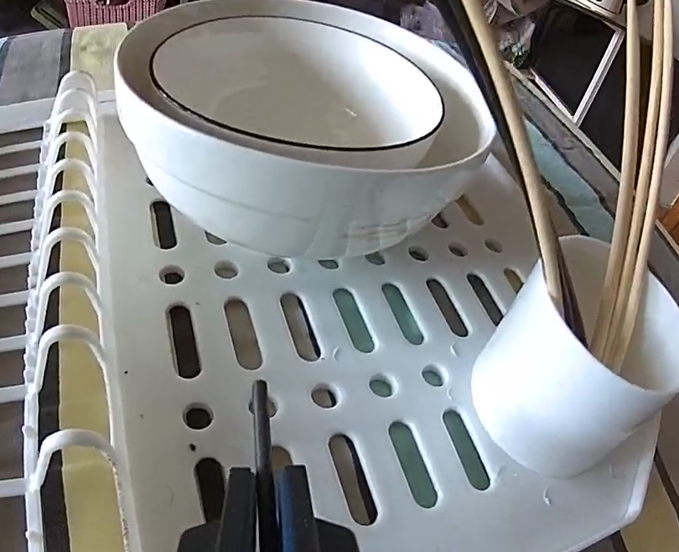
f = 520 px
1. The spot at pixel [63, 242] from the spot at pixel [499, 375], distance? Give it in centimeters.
17.8 cm
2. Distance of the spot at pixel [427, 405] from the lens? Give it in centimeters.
18.6 cm
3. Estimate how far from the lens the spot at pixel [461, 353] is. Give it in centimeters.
20.6 cm
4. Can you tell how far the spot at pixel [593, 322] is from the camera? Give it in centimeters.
18.1 cm
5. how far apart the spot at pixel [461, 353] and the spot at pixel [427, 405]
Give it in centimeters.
3.1 cm
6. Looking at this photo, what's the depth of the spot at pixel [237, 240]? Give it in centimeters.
18.5 cm
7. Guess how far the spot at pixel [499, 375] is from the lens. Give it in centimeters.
17.5 cm
